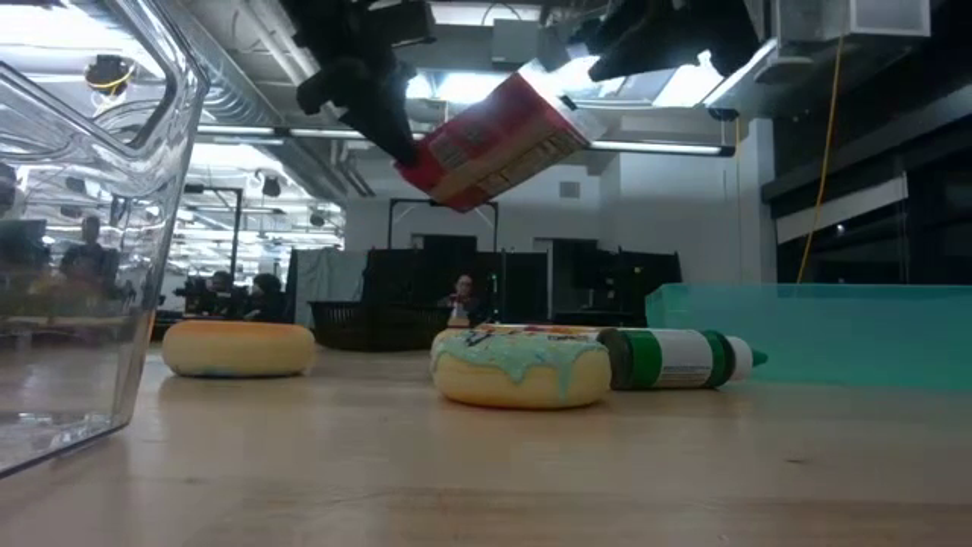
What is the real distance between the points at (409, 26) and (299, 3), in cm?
9.2
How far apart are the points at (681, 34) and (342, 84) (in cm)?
24.1
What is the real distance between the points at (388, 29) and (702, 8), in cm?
24.7
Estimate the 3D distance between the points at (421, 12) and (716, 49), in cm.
23.5
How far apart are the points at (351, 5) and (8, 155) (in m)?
0.31
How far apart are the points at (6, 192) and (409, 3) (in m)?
0.37
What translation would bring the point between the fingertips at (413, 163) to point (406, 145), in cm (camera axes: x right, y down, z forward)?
-0.5, -1.4, -1.5
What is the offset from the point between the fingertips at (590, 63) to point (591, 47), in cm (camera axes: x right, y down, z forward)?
0.4, -1.9, 1.5
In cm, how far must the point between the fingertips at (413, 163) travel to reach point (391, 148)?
2.6
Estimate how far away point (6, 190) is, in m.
0.41
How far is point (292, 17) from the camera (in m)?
0.42
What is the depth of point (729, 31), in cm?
30.0
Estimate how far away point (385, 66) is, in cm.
50.1
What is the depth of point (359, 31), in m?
0.41
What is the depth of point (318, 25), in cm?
41.6
